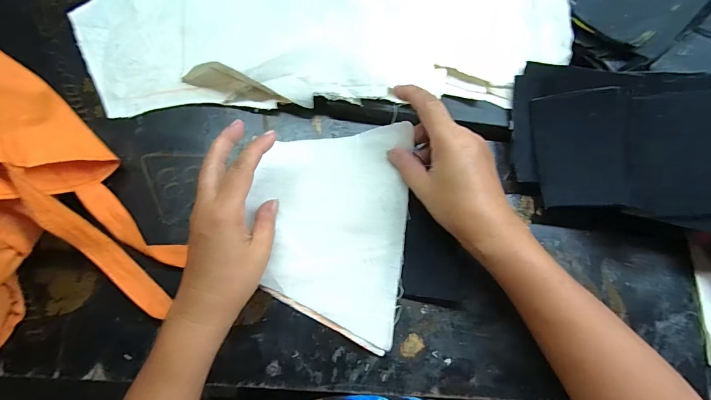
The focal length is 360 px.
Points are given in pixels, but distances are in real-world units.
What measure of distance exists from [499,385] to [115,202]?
1.296ft

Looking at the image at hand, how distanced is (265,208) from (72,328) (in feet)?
0.677

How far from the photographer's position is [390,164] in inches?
14.02

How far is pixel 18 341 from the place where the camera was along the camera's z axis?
1.064 feet

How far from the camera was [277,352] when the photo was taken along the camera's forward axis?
33.1 centimetres

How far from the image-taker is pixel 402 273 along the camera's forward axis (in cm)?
33.7

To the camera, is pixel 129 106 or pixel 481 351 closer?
pixel 481 351

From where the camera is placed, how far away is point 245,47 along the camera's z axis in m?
0.375

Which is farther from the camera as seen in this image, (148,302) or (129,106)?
(129,106)

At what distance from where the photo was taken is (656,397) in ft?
0.800

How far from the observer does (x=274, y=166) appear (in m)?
0.351

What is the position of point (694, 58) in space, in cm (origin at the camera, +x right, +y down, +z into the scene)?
(32.8, -13.7, 34.7)

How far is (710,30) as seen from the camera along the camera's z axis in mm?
339

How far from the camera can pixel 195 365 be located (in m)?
0.273

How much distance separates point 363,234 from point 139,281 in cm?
21.4

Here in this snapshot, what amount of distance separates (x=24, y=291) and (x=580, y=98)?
0.548 metres

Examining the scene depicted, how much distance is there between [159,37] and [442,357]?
17.24 inches

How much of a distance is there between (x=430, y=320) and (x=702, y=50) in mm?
367

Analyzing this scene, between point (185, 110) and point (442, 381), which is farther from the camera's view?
point (185, 110)

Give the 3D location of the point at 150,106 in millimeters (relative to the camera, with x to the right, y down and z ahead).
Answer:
(-216, -99, 378)

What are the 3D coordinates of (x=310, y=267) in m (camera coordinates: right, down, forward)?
(-0.043, 0.065, 0.342)
